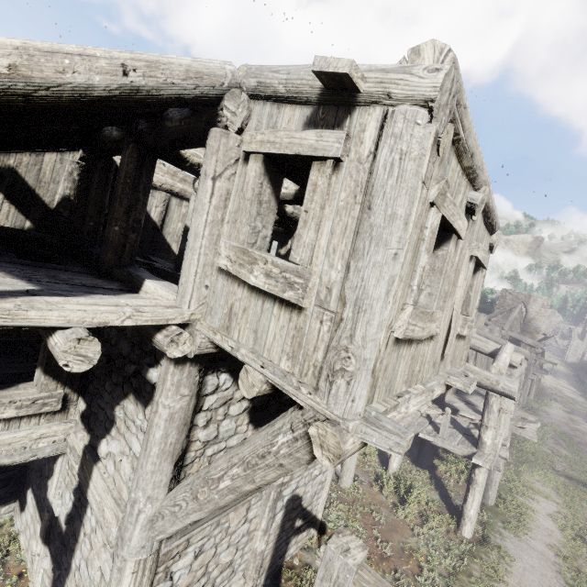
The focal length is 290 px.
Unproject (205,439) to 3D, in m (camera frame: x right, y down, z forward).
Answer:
(-1.21, 2.02, 4.05)

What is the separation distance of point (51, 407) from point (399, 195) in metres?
6.01

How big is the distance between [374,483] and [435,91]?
11087mm

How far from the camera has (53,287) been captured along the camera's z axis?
11.2 feet

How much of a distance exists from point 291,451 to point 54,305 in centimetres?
238

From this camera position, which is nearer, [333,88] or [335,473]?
[333,88]

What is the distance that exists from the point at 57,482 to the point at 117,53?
664cm

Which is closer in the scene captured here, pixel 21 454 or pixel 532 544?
pixel 21 454

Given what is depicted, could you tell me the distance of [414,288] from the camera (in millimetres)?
2689

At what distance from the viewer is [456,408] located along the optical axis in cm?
1182

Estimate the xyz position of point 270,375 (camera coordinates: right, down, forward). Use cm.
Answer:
(-21, 75, 268)

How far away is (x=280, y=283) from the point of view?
9.01 feet

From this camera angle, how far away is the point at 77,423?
5.14m

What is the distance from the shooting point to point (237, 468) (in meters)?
2.83

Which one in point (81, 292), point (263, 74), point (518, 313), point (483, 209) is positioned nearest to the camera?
point (263, 74)

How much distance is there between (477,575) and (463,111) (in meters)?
10.6

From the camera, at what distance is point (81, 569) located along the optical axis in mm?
4344

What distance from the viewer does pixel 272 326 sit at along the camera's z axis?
9.43 ft

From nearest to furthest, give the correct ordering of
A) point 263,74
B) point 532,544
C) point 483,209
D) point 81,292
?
point 263,74, point 81,292, point 483,209, point 532,544

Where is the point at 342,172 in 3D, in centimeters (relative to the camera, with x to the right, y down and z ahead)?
(42, -104, 253)

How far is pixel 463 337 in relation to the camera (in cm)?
547

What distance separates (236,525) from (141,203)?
5.82m

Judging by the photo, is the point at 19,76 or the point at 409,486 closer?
the point at 19,76
